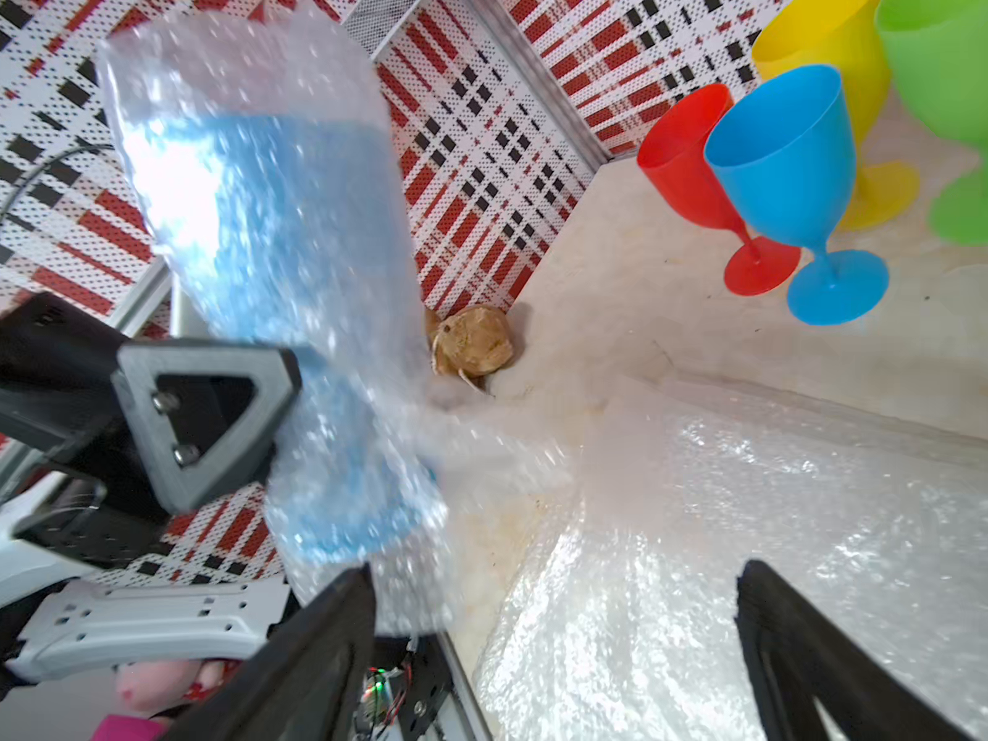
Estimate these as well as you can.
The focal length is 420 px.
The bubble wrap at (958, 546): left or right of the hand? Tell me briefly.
My answer: right.
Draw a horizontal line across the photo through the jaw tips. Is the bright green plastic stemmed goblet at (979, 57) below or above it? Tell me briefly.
In the photo, the bright green plastic stemmed goblet at (979, 57) is above the jaw tips.
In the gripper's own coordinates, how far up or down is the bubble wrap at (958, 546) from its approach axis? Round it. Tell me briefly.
You'd move 10 centimetres down.
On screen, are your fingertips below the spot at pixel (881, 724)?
No.
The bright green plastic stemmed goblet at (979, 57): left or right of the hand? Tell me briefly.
My answer: right.
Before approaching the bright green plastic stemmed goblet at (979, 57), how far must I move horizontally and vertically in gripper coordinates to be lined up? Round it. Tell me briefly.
Shift 22 centimetres to the right and 13 centimetres up.
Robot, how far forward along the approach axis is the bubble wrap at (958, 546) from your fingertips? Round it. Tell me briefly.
I'd say 10 centimetres.
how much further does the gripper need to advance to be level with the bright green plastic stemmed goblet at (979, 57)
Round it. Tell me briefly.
20 centimetres or so.
